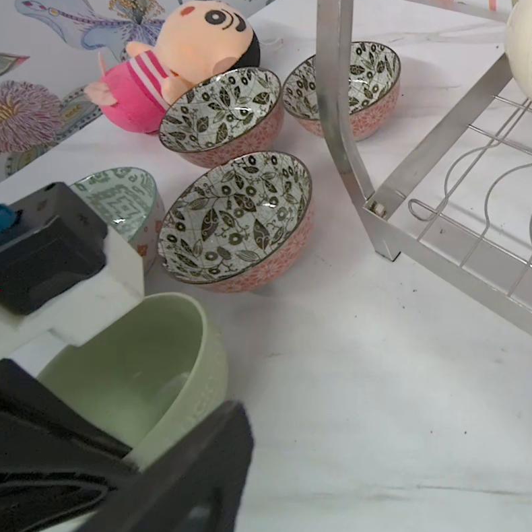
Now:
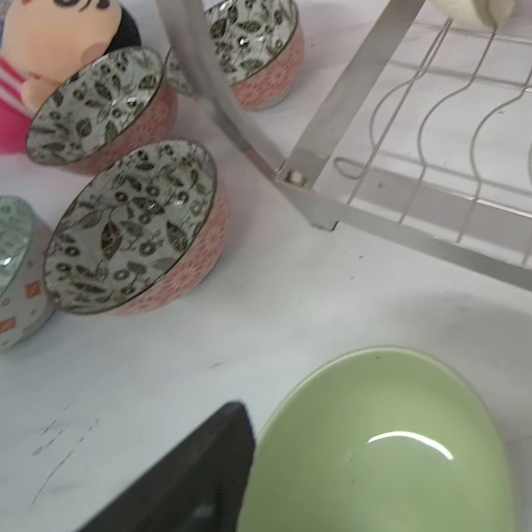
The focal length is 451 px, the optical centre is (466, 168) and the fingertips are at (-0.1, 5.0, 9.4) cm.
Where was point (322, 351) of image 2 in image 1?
[366, 366]
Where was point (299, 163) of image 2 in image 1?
[382, 197]
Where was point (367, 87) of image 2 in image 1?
[448, 143]
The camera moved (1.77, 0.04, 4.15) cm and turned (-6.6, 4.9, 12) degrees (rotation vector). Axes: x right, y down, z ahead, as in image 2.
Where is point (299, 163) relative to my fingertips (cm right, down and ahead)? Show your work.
In image 1: (382, 197)
Lens distortion: small
Without the rotation = (382, 197) rotated by (6.6, -4.9, -12) degrees = (345, 167)
Disparity in x = 345 - 299 = 46 px
Pixels from centre = 345 - 466 = -121 px
Depth = (focal length * move right - pixels from centre * move ahead) / disparity = (451 * 1.77 - (-121) * 4.15) / 46 = (798.27 - (-502.15)) / 46 = 1300.42 / 46 = 28.3 cm
Right of the camera = (x - centre x) * depth / focal length = (299 - 466) * 28.3 / 451 = -10.5 cm
Down from the camera = (y - centre y) * depth / focal length = (163 - 168) * 28.3 / 451 = -0.3 cm
Offset = (right, down, depth) - fingertips = (-10.5, -0.3, 28.3) - (-0.1, 5.0, 9.4) = (-10.4, -5.3, 18.9) cm
Between the fingers? no
